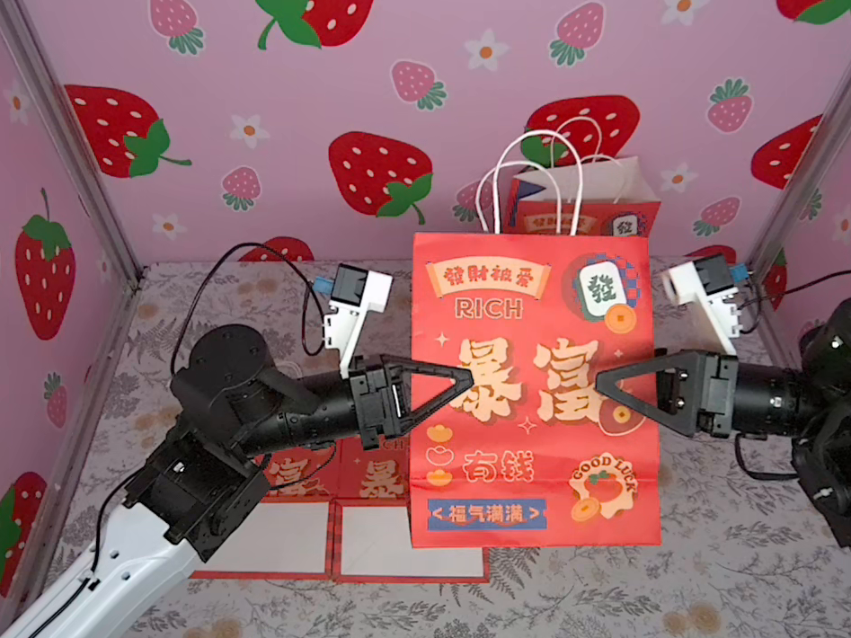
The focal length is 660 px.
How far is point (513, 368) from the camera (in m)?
0.57
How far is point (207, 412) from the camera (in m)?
0.45
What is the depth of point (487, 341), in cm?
56.6
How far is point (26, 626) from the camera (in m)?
0.43
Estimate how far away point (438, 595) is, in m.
0.86
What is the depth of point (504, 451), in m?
0.55
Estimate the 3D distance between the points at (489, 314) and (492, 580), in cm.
46.6
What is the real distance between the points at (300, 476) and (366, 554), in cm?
16.0
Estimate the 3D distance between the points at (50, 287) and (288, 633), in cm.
62.4
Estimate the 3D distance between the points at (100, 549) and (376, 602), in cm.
47.9
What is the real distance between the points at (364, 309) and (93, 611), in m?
0.28
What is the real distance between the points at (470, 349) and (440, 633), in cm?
45.5
